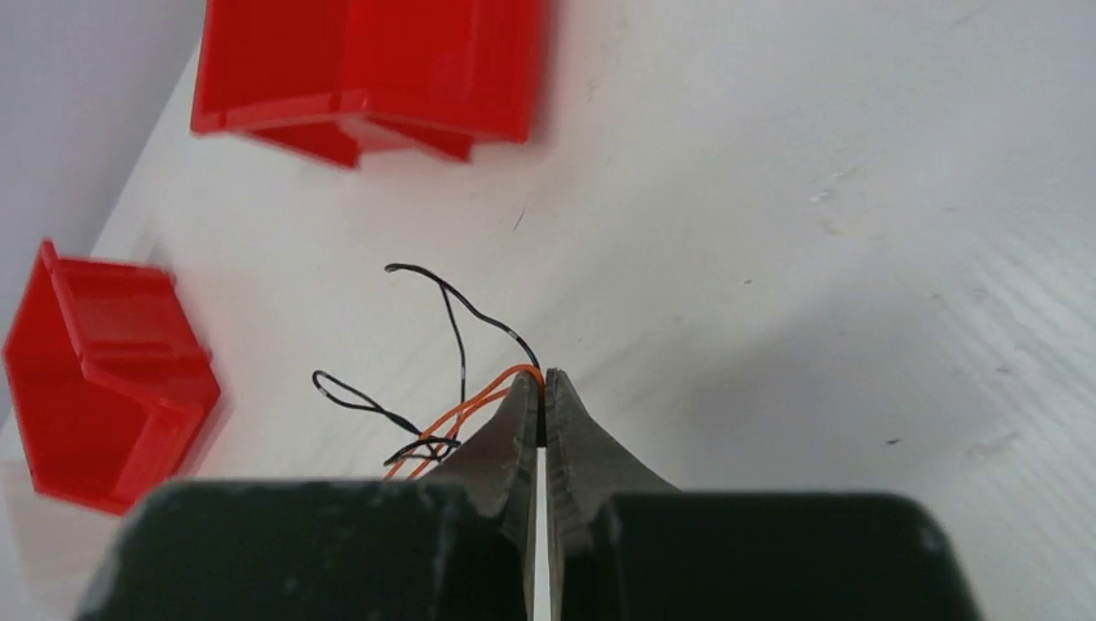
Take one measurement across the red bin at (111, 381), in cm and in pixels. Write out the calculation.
Physical size ≈ 17.6 cm
Edge pixels: (74, 502), (141, 267)
Apparent size = √((141 - 74)² + (502 - 267)²) = 244 px
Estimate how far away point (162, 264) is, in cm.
47.4
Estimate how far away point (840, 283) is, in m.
0.19
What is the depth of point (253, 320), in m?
0.39
